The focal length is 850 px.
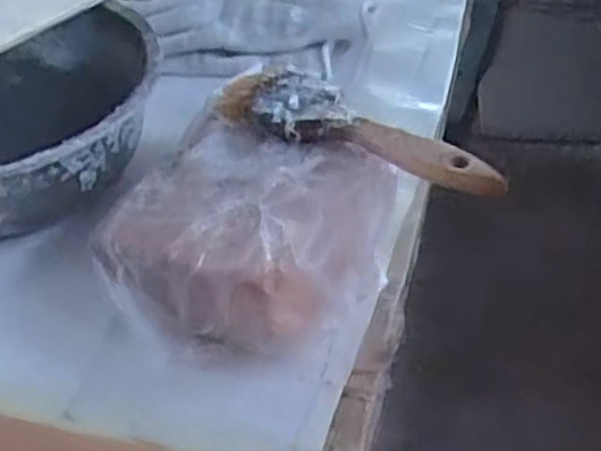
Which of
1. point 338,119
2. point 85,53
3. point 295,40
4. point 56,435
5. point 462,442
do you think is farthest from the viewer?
point 462,442

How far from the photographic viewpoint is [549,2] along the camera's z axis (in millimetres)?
1890

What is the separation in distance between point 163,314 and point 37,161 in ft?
0.352

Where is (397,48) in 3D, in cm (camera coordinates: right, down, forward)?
(7.5, -13.9, 66.9)

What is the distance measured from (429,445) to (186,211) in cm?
104.9

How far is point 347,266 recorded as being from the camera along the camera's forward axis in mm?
433

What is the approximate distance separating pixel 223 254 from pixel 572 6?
5.542 ft

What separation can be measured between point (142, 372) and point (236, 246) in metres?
0.085

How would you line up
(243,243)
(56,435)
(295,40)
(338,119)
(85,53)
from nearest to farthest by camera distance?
(56,435) → (243,243) → (338,119) → (85,53) → (295,40)

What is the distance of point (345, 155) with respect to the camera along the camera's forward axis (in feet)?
1.529

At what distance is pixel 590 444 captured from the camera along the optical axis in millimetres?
1462

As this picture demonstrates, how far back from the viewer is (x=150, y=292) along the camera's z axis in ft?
1.412

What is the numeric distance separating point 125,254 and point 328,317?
0.109 m

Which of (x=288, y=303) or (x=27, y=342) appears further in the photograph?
(x=27, y=342)

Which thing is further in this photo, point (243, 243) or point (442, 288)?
point (442, 288)

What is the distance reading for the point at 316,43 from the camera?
2.105 ft

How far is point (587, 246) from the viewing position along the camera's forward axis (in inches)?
57.80

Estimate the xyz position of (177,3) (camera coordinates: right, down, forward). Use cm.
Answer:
(-9.8, -17.6, 66.9)

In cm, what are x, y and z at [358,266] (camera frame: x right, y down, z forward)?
(3.0, 2.2, 44.3)

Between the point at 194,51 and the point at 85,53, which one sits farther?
the point at 194,51

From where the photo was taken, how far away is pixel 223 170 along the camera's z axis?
463mm

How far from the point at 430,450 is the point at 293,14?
2.998ft

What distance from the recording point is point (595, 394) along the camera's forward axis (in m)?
1.470
